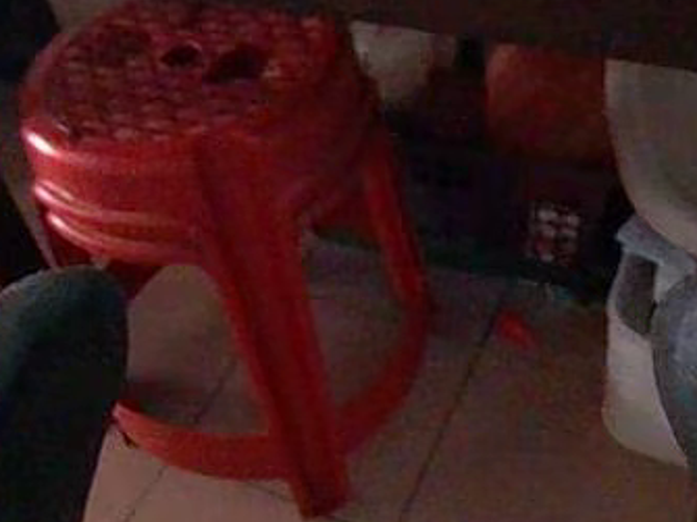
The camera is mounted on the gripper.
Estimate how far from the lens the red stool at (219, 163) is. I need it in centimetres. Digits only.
61.4
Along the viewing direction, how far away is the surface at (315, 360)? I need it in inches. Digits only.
29.9
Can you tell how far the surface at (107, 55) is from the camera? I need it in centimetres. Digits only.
71.3
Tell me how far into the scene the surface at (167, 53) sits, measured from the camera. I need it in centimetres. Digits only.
70.6
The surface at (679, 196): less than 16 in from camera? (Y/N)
N
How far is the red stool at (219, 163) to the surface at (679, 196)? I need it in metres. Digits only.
0.400
